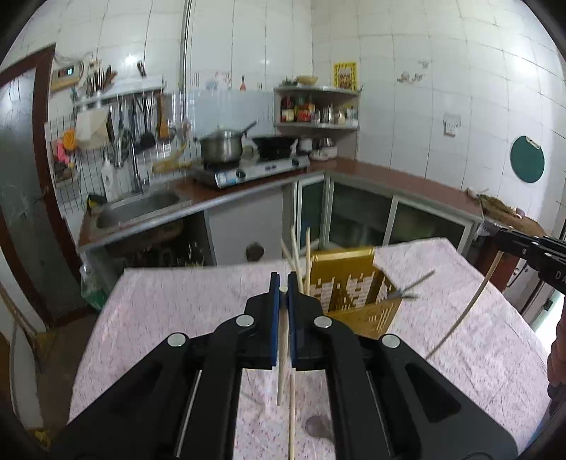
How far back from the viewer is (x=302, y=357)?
0.211 ft

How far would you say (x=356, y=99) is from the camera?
1621 millimetres

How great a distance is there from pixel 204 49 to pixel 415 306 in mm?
1761

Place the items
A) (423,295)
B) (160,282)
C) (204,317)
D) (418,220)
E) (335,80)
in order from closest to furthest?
(204,317) → (423,295) → (160,282) → (418,220) → (335,80)

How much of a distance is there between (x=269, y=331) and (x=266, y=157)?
1.409 m

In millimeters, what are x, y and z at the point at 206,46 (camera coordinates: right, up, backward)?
(-530, 1248, -1065)

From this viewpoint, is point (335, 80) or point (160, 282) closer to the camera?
point (160, 282)

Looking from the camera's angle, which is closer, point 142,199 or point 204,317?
point 204,317

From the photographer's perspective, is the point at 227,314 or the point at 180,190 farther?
the point at 180,190

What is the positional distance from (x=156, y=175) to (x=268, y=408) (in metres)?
1.354

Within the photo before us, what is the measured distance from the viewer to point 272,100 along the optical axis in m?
1.641

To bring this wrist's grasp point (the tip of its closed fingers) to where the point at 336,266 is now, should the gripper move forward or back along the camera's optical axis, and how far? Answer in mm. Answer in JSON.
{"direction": "forward", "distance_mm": 190}

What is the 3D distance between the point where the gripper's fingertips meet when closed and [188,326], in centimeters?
33.6

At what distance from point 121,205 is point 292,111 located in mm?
1480

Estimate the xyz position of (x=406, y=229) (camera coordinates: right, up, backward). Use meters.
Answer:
(0.769, -0.018, -1.209)

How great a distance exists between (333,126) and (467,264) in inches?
57.53

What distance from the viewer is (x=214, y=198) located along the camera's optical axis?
96.4 cm

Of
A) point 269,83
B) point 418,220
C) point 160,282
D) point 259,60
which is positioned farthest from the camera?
point 269,83

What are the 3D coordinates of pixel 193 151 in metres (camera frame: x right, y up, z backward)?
(-0.609, 0.511, -1.345)

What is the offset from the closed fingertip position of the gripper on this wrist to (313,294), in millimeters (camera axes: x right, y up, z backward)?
(50, -74, -208)

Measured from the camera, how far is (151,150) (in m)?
1.096

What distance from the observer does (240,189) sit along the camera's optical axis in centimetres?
106.3

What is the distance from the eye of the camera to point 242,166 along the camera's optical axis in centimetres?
115.7

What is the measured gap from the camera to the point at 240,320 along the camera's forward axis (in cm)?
7.9

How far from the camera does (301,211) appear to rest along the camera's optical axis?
4.768 feet

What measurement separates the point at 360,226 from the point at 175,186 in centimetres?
124.7

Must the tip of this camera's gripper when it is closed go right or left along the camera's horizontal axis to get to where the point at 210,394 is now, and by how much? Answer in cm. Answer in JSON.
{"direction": "left", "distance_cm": 1.9}
